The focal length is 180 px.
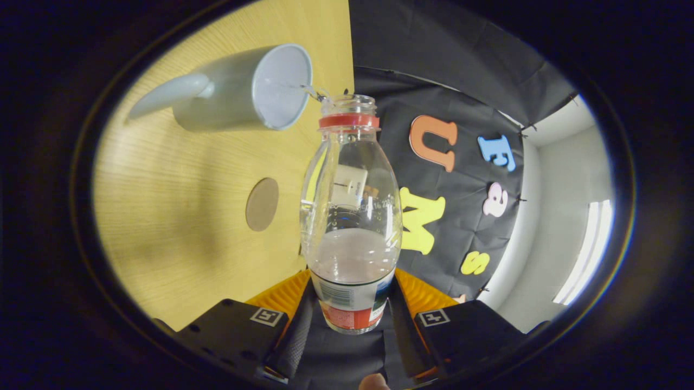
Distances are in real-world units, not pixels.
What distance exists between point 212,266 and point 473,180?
1.223 meters

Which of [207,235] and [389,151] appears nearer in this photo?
[207,235]

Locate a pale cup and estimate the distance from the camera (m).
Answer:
(244, 89), 0.063 m

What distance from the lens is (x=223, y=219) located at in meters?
0.218

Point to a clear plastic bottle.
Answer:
(351,216)

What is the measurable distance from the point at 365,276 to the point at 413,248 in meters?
0.880

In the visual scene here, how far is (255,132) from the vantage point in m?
0.246

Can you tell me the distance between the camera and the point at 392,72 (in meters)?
0.795

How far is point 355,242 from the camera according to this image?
8.9 cm

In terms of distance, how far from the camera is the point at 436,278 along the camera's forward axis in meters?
0.918

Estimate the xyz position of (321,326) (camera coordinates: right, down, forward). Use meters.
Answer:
(-0.197, 0.906, 0.844)

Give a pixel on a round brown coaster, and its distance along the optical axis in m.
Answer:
[262,204], 0.328 m

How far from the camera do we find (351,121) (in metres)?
0.083

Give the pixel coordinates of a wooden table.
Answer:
[179,216]

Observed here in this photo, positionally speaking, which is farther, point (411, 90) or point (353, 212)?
point (411, 90)

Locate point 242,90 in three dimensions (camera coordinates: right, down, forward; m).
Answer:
(-0.060, -0.070, 0.064)

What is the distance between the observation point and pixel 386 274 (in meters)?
0.100

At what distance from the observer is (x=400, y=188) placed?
2.788ft

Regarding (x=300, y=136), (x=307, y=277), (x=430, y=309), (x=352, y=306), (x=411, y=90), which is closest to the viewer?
(x=430, y=309)

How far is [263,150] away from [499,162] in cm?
138.7

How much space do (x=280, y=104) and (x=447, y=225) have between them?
1013 mm
